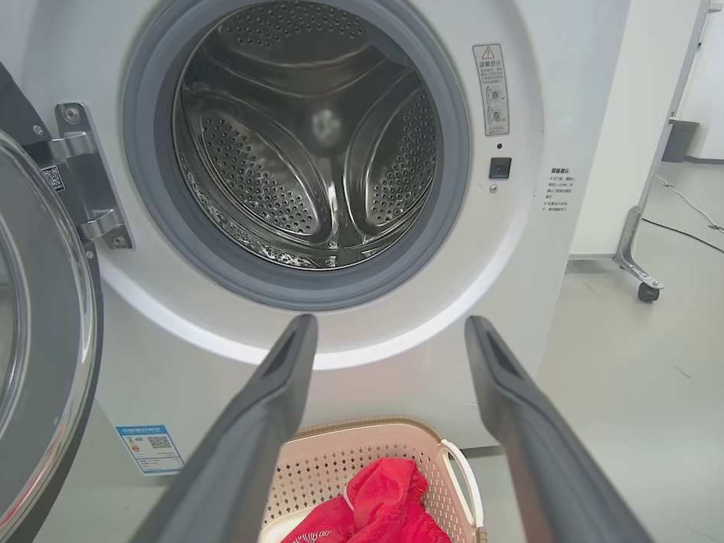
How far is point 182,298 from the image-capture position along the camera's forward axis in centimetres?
44.0

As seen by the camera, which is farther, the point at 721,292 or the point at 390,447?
the point at 721,292

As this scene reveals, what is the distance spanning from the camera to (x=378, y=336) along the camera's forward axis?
0.45 m

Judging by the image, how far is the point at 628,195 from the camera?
1.01 m

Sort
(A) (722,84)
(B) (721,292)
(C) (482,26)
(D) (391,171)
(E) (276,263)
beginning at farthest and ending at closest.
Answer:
1. (A) (722,84)
2. (B) (721,292)
3. (D) (391,171)
4. (E) (276,263)
5. (C) (482,26)

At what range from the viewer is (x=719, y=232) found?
1.39 m

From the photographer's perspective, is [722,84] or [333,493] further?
[722,84]

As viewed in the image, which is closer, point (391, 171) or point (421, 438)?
point (421, 438)

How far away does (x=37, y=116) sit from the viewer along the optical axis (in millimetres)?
310

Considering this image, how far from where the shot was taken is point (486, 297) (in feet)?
1.39

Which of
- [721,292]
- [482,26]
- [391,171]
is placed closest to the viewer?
[482,26]

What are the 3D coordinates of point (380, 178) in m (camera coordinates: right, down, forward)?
(0.039, -0.182, 0.745)

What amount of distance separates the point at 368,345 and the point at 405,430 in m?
0.14

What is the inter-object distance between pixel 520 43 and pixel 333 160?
0.46m

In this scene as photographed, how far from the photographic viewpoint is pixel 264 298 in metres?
0.44

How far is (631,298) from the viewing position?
1.00m

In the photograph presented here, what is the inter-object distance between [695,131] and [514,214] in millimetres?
3130

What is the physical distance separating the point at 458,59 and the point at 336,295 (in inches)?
10.57

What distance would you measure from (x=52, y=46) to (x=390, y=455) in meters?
0.56

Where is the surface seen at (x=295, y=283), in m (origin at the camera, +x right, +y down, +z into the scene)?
(-0.075, 0.015, 0.435)

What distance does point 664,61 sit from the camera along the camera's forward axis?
2.768 ft

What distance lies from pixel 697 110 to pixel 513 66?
10.210 ft

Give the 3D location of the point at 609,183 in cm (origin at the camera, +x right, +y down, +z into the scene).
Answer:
(70.1, -25.2, 99.7)
